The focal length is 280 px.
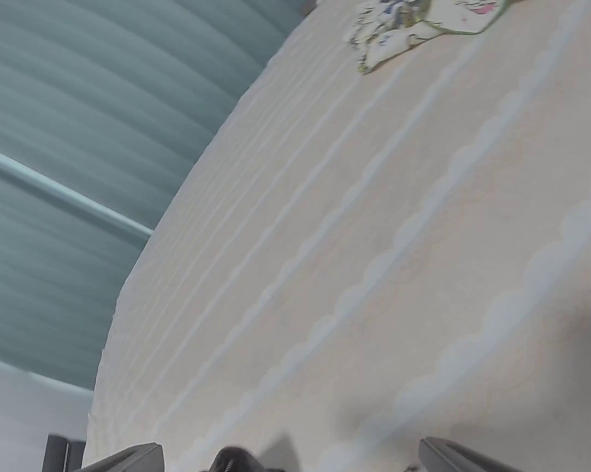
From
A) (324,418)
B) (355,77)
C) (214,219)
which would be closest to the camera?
(324,418)

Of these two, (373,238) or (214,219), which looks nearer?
(373,238)

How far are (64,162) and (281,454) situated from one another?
1.66m

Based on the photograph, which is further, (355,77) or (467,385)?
(355,77)

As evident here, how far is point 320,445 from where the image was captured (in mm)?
130

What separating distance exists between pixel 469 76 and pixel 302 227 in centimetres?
19.4

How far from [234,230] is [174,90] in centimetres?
123.8

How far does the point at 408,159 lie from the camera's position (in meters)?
0.21

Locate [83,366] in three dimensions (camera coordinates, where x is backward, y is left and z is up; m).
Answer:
(-1.666, 1.633, -0.912)

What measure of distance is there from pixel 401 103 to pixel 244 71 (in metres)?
1.35

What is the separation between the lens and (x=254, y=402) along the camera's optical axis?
18.8 cm

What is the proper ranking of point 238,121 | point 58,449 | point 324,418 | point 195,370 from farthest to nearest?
point 58,449 → point 238,121 → point 195,370 → point 324,418

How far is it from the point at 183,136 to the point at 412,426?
60.54 inches

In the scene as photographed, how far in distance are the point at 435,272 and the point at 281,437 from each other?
5.49 inches

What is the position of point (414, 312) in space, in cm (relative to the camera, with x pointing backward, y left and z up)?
(-13.9, -6.3, -3.8)

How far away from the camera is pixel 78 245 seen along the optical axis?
1.38 m

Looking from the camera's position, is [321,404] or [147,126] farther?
[147,126]

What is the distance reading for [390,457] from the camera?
10.2 cm

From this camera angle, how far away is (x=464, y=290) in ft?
0.41

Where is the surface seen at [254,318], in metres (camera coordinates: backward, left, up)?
(-0.247, 0.037, -0.074)

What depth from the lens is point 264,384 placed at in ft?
0.63

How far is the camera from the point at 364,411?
126mm

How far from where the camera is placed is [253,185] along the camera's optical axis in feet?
1.42
